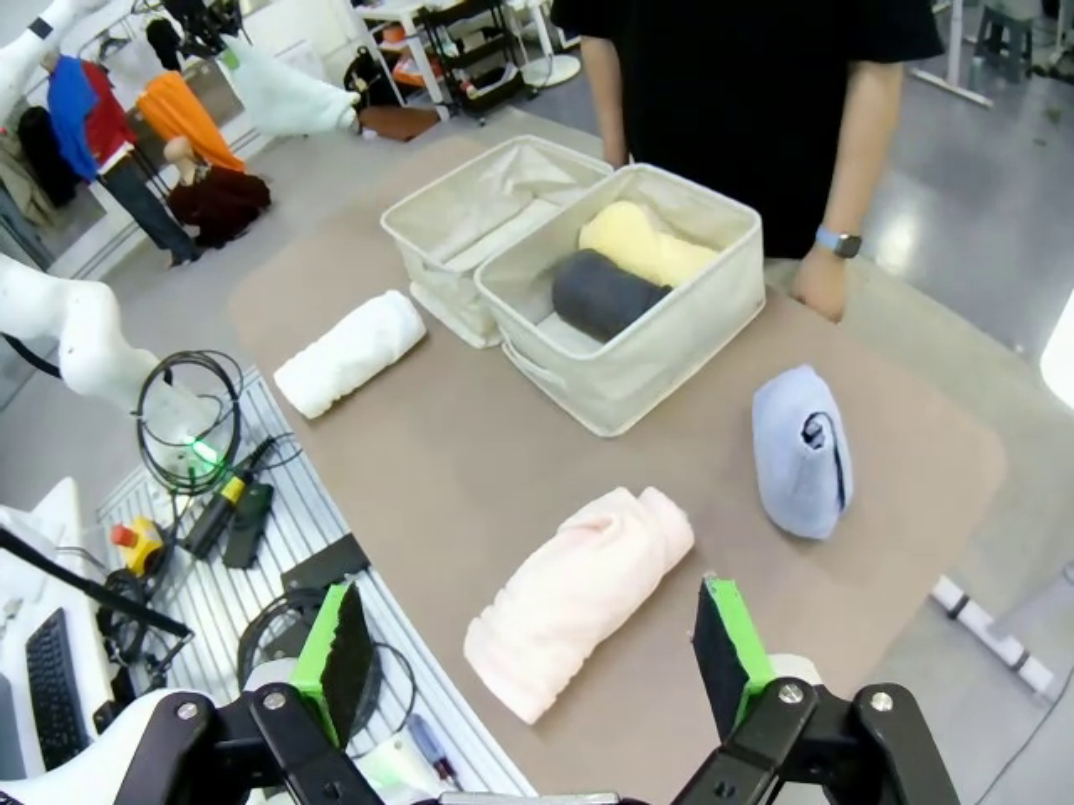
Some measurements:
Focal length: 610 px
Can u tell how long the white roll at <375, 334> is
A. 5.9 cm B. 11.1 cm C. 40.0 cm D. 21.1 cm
D.
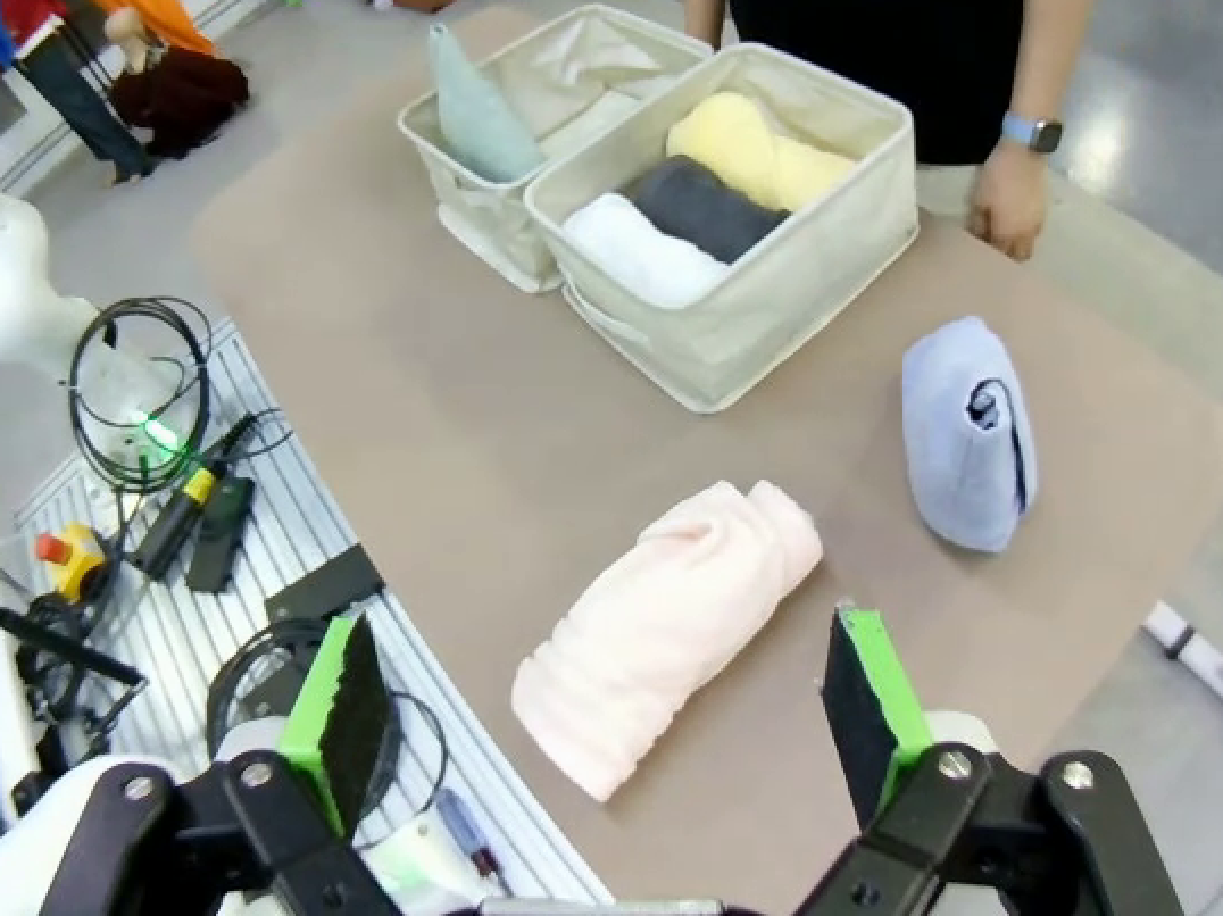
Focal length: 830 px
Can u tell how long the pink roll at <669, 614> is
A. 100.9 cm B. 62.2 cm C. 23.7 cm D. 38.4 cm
C.
